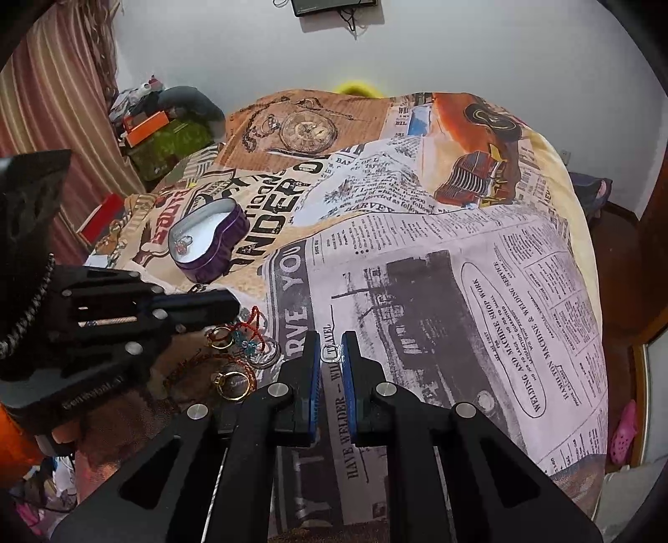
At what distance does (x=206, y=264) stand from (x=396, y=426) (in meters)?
0.234

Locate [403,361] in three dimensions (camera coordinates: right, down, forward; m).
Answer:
(0.046, 0.051, 0.143)

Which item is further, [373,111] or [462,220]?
[373,111]

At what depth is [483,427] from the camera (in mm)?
55

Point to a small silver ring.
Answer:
[332,354]

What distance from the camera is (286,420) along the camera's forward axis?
0.226 ft

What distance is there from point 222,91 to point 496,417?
73.07 inches

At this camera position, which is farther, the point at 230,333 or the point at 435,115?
the point at 435,115

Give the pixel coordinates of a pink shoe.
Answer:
(624,426)

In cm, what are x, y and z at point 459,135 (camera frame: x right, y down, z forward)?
(28.1, -29.5, 42.8)

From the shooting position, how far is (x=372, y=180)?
0.274 m

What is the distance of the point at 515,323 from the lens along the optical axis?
15.1 centimetres

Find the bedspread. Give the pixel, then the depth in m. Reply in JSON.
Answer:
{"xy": [459, 259], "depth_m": 0.189}

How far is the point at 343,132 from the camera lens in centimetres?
52.3

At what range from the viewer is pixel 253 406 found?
0.070 meters

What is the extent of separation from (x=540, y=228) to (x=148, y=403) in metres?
0.379

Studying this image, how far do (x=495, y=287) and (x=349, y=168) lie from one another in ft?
0.810

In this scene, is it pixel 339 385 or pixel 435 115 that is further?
pixel 435 115

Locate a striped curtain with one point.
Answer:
[50, 105]

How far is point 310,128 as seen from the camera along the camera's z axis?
0.518 meters

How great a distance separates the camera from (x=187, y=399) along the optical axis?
0.433ft
